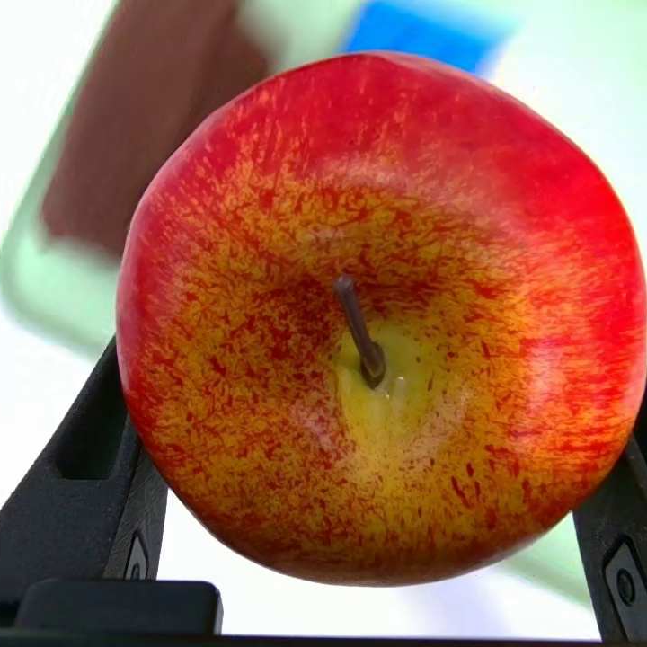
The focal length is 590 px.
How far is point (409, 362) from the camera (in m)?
0.074
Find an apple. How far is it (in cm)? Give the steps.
Location: (380, 239)
Endpoints: (381, 54), (381, 584)
Size in the image = 584 - 54 = 530 px
True size ≈ 6.8 cm
Depth = focal length · true size / size in the image = 590 · 6.8 / 530 = 7.6 cm
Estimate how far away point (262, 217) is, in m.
0.069
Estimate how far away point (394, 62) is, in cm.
7.3
